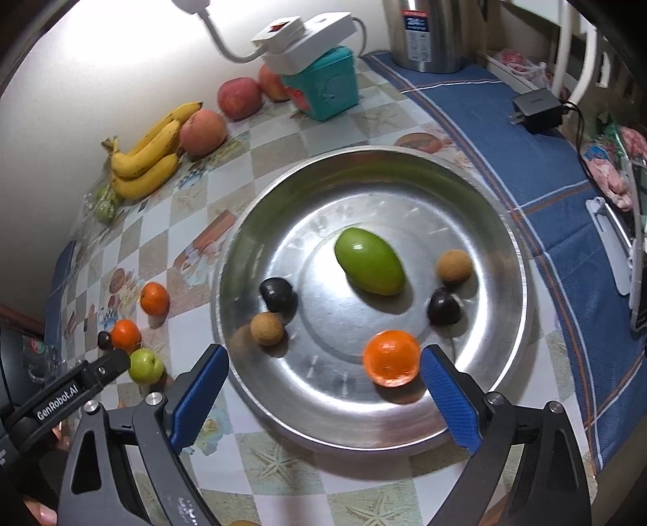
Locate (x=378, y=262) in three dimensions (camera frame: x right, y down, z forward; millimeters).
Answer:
(36, -10, 157)

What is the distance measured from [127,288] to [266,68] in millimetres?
380

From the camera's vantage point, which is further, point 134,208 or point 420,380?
point 134,208

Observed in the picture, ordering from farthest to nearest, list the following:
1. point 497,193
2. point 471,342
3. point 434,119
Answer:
point 434,119, point 497,193, point 471,342

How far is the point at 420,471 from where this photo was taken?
0.127 m

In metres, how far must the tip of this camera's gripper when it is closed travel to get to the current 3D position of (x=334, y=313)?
0.059

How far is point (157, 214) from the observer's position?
0.295 meters

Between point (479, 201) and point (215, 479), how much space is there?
12.96 inches

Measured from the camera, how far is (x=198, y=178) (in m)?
0.293

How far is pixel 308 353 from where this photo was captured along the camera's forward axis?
0.181 metres

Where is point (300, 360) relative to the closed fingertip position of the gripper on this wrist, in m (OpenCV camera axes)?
(-0.018, 0.026, 0.052)

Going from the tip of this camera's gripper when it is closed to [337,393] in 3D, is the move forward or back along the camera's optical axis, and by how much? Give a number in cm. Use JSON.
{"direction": "forward", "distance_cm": 3.5}

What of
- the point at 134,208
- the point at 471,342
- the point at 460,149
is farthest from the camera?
the point at 134,208

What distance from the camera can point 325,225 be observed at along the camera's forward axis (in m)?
0.213

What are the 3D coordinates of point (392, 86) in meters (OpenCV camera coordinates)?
(0.101, -0.275, 0.267)

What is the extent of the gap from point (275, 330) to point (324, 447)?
0.088 m

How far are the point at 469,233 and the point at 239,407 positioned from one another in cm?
23.5

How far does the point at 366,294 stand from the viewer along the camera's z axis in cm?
18.5

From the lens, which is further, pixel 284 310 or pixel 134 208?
pixel 134 208

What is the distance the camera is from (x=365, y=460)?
0.142 meters

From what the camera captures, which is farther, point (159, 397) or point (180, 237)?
point (180, 237)

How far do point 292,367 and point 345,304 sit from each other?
2.48 inches

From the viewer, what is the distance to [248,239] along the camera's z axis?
7.99 inches

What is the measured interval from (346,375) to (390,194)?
0.154m

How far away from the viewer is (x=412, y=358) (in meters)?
0.135

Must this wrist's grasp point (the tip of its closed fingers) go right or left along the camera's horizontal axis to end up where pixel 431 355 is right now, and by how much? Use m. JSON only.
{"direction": "right", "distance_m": 0.047}

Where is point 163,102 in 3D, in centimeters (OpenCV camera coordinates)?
(-28.7, -31.8, 29.4)
